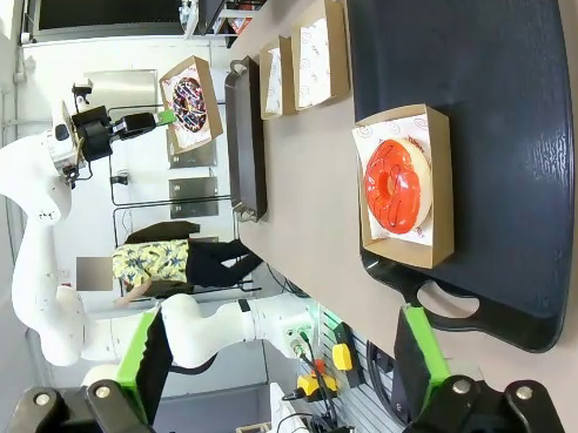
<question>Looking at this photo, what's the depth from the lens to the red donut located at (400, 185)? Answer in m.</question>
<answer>It's roughly 0.40 metres from the lens.</answer>
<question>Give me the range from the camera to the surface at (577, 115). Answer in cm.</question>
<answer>Estimated at 24 centimetres.</answer>
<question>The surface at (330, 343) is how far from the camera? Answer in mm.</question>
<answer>I'd estimate 1010 millimetres.</answer>
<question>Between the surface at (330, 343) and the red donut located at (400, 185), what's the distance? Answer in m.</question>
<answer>approx 0.70 metres</answer>
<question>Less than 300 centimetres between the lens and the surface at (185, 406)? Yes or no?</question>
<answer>No.</answer>
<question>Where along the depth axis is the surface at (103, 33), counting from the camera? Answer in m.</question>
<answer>3.91 metres, roughly.</answer>
